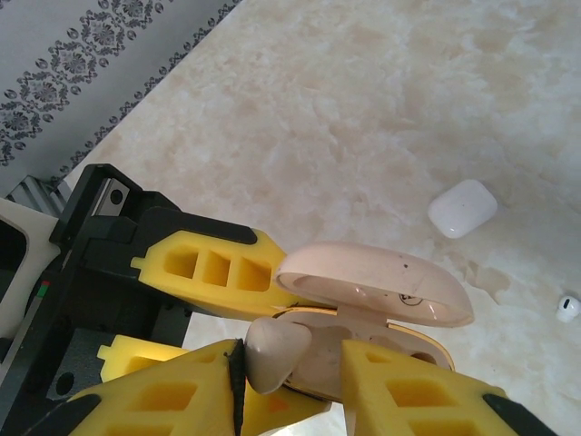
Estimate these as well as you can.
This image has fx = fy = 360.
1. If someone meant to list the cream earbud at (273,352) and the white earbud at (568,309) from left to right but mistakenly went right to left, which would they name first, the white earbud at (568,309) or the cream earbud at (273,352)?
the white earbud
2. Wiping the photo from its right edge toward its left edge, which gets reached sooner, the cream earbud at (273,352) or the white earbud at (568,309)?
the white earbud
